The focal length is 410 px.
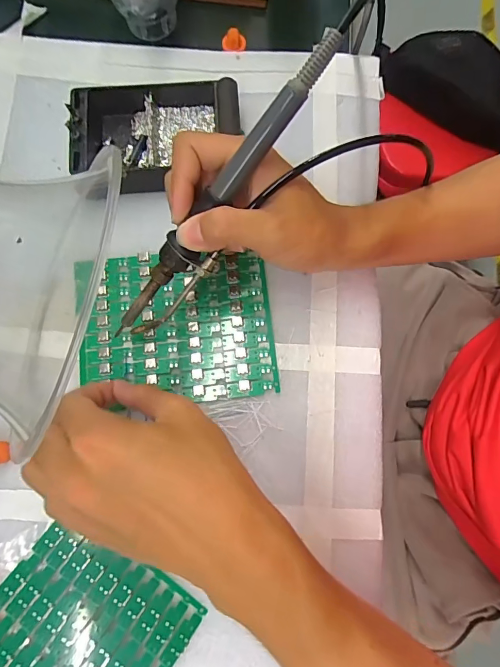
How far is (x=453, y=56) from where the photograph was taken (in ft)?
2.134

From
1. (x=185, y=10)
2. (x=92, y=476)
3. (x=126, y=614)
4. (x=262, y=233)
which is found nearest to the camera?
(x=92, y=476)

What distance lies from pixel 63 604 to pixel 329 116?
404 millimetres

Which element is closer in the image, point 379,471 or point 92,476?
point 92,476

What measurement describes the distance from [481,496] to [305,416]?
0.214 m

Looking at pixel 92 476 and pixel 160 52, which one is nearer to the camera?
pixel 92 476

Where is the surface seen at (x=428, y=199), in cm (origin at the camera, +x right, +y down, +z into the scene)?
(12.8, -9.7, 29.5)

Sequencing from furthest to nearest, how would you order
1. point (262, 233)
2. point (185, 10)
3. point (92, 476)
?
point (185, 10) > point (262, 233) > point (92, 476)

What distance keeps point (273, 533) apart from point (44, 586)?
0.550 feet

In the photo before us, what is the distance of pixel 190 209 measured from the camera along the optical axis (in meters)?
0.235

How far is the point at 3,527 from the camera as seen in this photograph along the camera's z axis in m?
0.273

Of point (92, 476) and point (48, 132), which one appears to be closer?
point (92, 476)

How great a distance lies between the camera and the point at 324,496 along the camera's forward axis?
0.280 meters

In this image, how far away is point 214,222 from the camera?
0.218 m

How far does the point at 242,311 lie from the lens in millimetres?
302

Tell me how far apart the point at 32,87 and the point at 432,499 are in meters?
0.550

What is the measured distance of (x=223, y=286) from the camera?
308 millimetres

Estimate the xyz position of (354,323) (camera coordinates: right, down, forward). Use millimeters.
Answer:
(79, -8, 307)

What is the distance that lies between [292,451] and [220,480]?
0.324ft

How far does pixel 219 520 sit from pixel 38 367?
0.605 feet

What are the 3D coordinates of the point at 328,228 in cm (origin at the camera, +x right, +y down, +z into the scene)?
(4.7, -6.3, 24.6)

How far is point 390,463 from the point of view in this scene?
481 mm

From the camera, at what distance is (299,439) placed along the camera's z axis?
0.288 m
